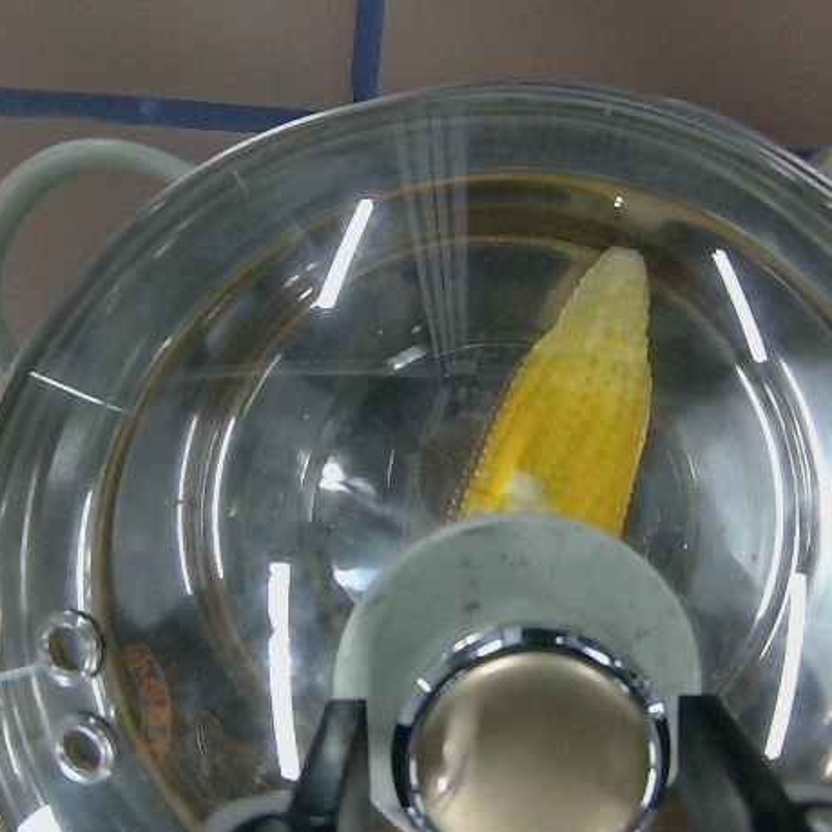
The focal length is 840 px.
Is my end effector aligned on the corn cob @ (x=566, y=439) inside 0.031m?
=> no
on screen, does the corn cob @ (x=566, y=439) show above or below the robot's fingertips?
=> above
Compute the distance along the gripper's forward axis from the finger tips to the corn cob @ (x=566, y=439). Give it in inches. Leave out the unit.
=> 3.2
